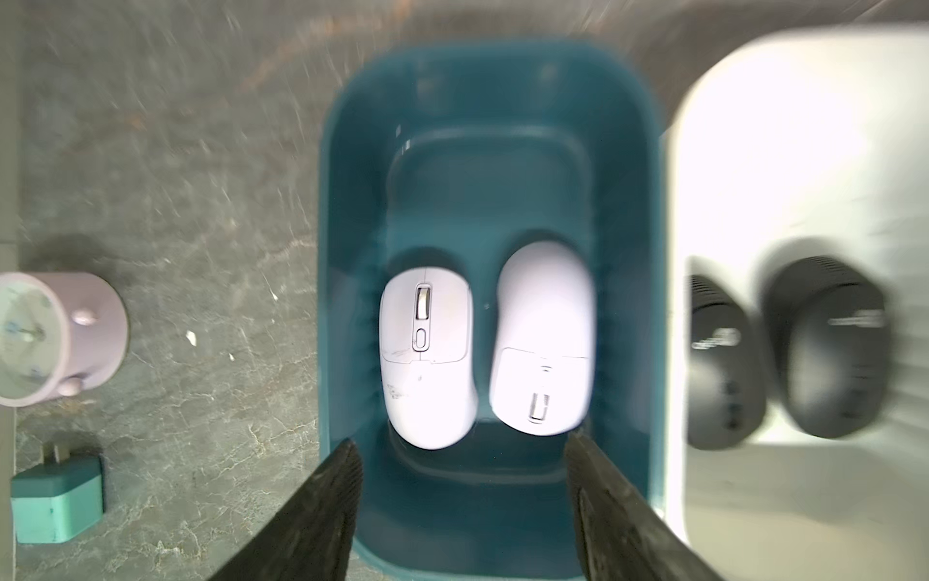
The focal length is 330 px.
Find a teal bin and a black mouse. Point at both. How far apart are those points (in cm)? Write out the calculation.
Teal bin: pixel (488, 148), depth ~ 21.6 cm
Black mouse: pixel (727, 378), depth ~ 17.9 cm
Offset in the image plane ~ 18.5 cm
Depth offset = 21.6 - 17.9 = 3.7 cm
Distance = sqrt(offset in the image plane**2 + depth offset**2) = sqrt(18.5**2 + 3.7**2) = 18.9 cm
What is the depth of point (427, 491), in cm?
20.8
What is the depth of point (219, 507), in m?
0.240
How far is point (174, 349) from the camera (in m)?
0.243
